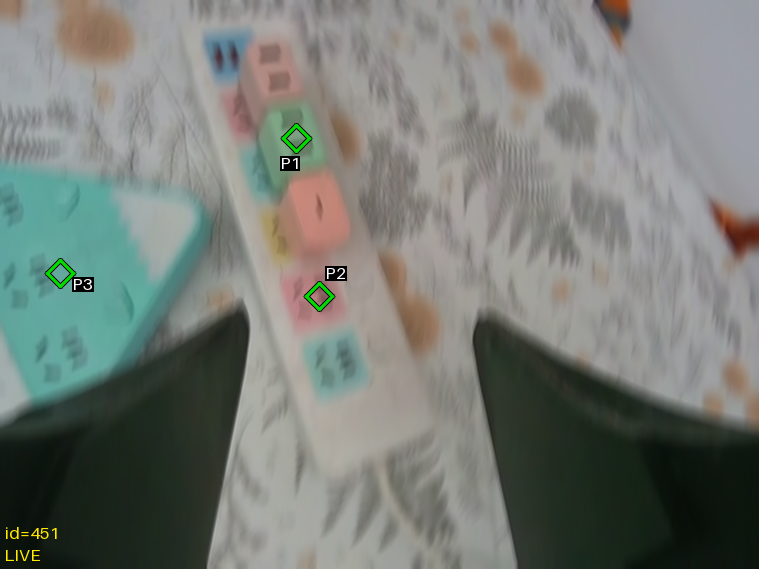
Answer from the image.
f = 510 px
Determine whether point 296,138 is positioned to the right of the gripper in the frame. no
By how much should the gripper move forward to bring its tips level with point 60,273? 8.0 cm
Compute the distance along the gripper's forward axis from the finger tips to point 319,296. 9.9 cm
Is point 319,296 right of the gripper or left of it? left
